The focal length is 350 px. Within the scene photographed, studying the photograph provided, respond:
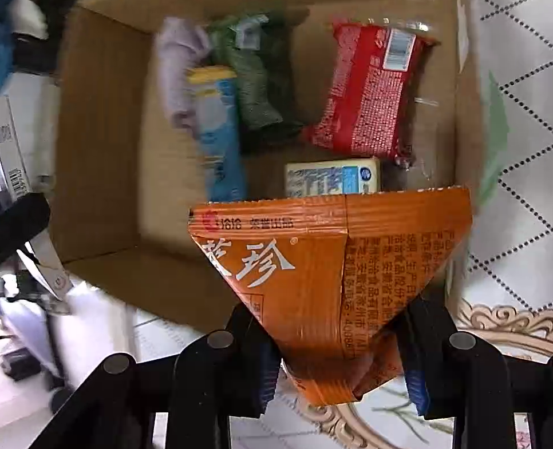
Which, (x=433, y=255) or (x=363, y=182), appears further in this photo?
(x=363, y=182)

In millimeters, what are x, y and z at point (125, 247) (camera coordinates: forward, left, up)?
(364, 167, -29)

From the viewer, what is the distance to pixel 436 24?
20.4 centimetres

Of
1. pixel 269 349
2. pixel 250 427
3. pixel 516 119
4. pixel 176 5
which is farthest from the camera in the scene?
pixel 250 427

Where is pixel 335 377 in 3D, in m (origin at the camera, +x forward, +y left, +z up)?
(0.096, -0.016, -0.045)

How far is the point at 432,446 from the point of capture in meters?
0.261

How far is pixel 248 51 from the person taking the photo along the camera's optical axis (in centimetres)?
24.9

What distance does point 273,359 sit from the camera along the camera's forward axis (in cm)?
8.9

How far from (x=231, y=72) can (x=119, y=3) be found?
142mm

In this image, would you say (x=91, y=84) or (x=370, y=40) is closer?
(x=370, y=40)

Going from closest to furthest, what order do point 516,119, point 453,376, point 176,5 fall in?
point 453,376 → point 516,119 → point 176,5

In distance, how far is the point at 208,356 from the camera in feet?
0.257

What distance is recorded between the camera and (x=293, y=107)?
0.264 metres

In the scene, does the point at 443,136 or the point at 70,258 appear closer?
the point at 443,136

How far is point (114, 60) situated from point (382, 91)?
27.0 centimetres

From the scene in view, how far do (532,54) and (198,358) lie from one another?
27.5 centimetres

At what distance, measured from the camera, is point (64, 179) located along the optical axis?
28.9cm

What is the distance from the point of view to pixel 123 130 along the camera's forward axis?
341mm

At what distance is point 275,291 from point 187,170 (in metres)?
0.264

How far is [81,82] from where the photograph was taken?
0.928ft

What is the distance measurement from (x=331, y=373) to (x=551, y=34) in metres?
0.270

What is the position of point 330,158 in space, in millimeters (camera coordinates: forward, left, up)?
(260, -40, 50)

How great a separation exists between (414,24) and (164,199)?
0.916 feet
